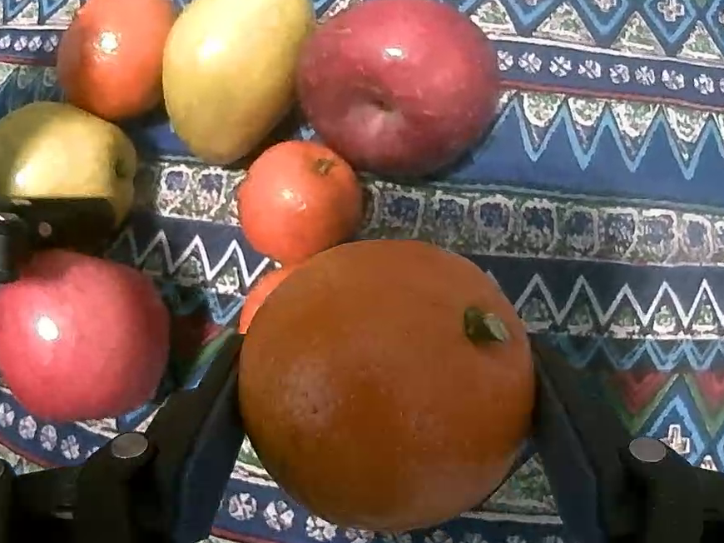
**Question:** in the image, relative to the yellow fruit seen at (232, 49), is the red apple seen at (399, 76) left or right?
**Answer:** right

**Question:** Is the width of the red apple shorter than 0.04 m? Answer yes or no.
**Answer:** no

